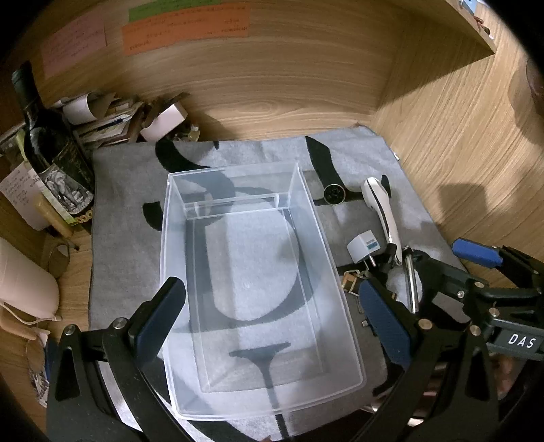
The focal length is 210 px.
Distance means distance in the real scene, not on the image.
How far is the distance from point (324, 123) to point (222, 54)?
273 mm

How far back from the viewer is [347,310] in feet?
0.522

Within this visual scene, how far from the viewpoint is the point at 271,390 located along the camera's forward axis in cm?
17.1

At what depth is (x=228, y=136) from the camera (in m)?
0.402

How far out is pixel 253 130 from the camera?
40.7 centimetres

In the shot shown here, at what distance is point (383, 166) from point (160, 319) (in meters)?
0.447

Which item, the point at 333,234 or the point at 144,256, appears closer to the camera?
the point at 144,256

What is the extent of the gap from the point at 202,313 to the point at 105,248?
18.2 cm

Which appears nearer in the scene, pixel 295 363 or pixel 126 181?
pixel 295 363

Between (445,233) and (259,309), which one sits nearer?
(259,309)

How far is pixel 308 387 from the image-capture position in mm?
175

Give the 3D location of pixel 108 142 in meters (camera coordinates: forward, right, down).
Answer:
(0.212, -0.232, -0.110)

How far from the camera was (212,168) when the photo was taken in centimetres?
23.4

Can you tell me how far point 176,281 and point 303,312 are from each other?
174mm

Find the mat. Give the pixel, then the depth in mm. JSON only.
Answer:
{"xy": [129, 190], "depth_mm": 264}

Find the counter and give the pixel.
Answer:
(459, 152)

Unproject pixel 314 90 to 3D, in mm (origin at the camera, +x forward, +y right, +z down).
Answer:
(359, 86, -265)

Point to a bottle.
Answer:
[51,149]

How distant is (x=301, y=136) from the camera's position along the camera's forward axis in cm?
36.3

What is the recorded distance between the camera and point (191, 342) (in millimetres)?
193

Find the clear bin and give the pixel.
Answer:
(170, 272)
